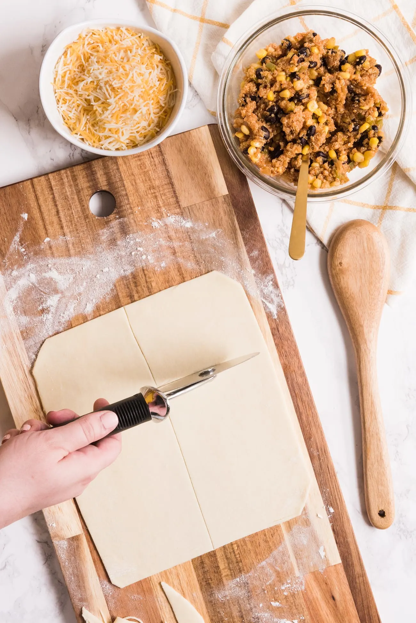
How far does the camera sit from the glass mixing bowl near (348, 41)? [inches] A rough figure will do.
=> The camera is 22 inches from the glass mixing bowl near (348, 41).
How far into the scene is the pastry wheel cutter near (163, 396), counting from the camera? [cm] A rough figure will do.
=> Estimated at 51 centimetres.
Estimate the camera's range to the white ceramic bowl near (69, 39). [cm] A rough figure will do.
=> About 54 centimetres from the camera.
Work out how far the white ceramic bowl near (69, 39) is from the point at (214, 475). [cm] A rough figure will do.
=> Approximately 45 centimetres.
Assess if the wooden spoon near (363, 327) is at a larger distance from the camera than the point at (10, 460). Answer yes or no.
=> Yes
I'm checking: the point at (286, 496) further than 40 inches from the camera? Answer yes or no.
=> No
